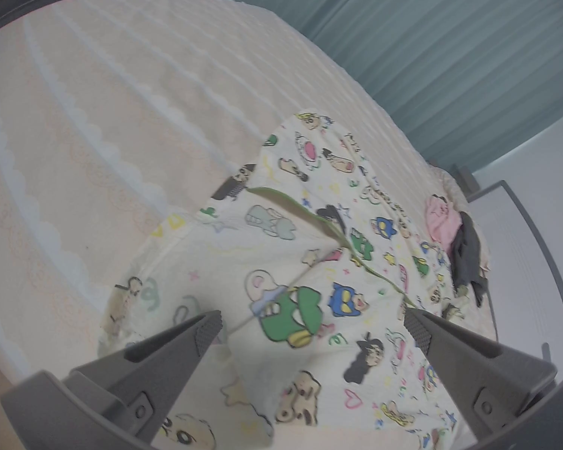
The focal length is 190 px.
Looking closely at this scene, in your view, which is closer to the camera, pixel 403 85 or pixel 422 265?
pixel 422 265

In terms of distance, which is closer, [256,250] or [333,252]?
[256,250]

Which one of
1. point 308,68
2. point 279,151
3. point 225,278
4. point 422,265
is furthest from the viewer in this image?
point 308,68

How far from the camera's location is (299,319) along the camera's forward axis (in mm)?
150

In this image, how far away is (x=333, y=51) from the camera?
3.394 feet

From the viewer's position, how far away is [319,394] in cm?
12.5

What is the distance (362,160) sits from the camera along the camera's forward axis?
0.310 metres

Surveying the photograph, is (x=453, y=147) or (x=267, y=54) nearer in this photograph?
(x=267, y=54)

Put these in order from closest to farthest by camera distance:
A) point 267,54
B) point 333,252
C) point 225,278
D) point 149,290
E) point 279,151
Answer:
point 149,290 < point 225,278 < point 333,252 < point 279,151 < point 267,54

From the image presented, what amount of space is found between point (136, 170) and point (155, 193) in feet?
0.088

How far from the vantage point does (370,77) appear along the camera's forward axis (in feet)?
3.497

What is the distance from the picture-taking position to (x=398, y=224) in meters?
0.304

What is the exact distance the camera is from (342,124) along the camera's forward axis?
422 mm

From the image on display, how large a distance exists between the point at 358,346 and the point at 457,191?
1.285m

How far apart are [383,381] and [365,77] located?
5.242 feet

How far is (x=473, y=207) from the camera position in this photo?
3.401ft

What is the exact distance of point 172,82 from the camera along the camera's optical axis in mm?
193

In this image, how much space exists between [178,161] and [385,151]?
59.3 cm

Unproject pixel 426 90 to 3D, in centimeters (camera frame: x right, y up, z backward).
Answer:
(99.1, 96.4, -95.3)

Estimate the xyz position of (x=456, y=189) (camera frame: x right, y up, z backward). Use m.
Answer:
(1.099, 0.226, -0.925)

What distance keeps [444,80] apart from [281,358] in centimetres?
171.5

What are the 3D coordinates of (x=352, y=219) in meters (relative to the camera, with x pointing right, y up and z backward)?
(0.097, 0.008, -0.258)

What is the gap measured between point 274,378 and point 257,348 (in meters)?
0.026
